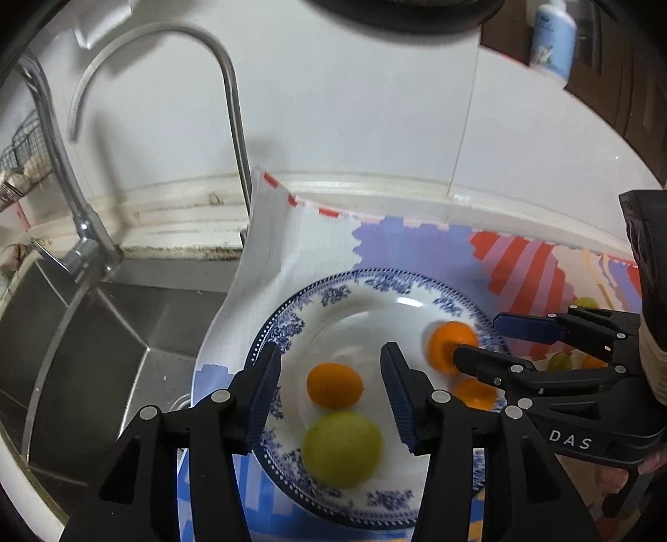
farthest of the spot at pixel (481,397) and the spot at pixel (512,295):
The spot at pixel (512,295)
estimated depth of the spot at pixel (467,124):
22.0 cm
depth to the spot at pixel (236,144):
17.4 cm
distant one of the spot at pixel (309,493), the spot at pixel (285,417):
The spot at pixel (285,417)
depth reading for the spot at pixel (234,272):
28.5 cm
